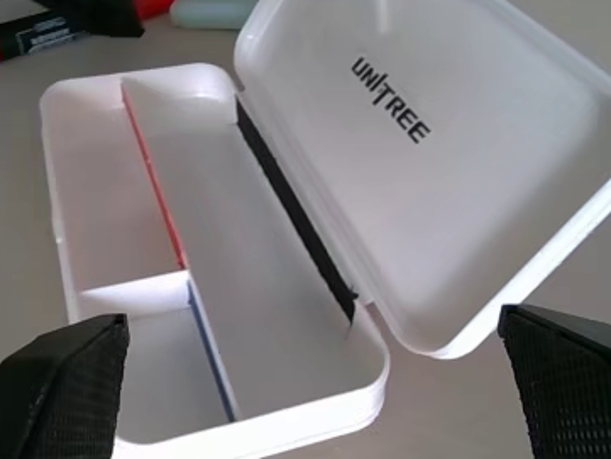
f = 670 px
What is the direct line distance between the surface at column 99, row 280 and the surface at column 359, row 49?
[A] 14 cm
[B] 60 cm
[C] 37 cm
[D] 23 cm
A
Could you check which is nearer to the camera, the surface at column 83, row 92 or the surface at column 320, row 329?
[A] the surface at column 320, row 329
[B] the surface at column 83, row 92
A
camera to the pencil case at column 241, row 292 distance pls
[A] 67 cm
[B] 40 cm
[C] 24 cm
[D] 15 cm
C
What's the distance between the pencil case at column 241, row 292 and the surface at column 83, row 92?
[A] 3 cm
[B] 8 cm
[C] 5 cm
[D] 14 cm
D
